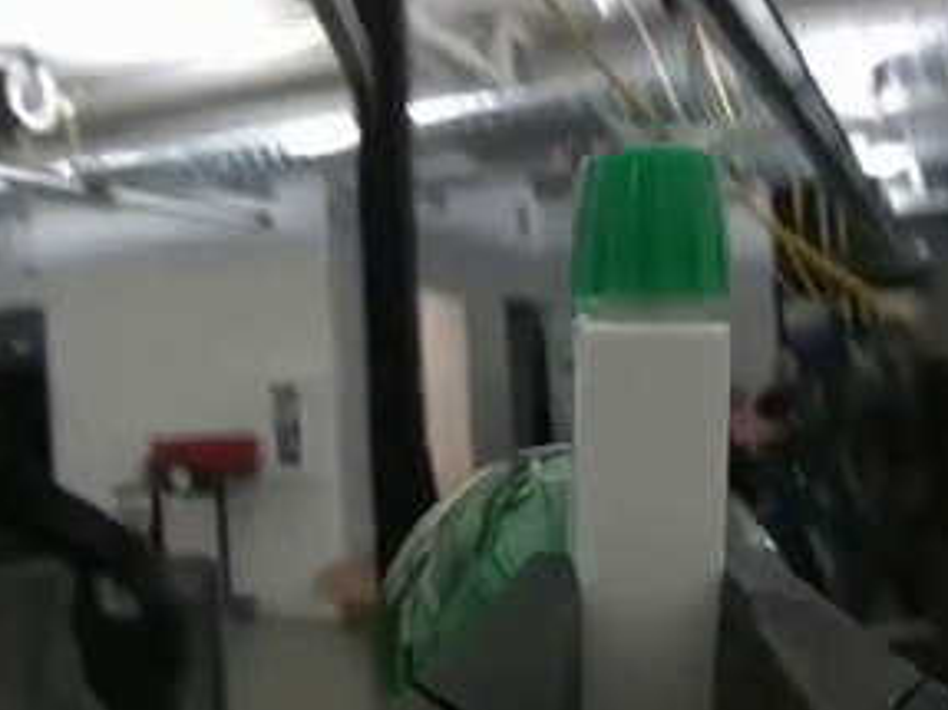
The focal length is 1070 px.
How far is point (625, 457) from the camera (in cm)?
9.6
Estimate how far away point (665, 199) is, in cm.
9.6
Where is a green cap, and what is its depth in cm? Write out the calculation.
Pixel: (652, 219)
Edge pixels: (644, 146), (652, 301)
Apparent size = √((652 - 644)² + (301 - 146)²) = 155 px
True size ≈ 1.4 cm
Depth = focal length × true size / apparent size = 1070 × 1.4 / 155 = 9.7 cm
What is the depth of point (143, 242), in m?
5.98
